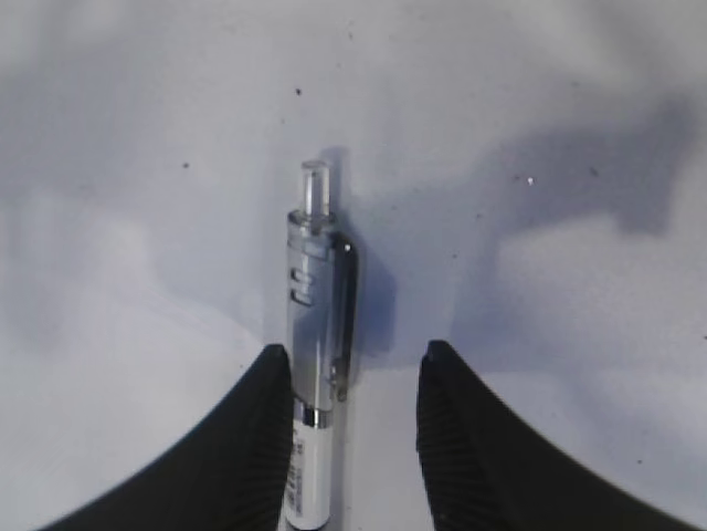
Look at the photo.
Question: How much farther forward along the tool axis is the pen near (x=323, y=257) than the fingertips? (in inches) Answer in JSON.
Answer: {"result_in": 0.2}

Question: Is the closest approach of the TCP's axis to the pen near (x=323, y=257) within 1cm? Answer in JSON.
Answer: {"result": false}

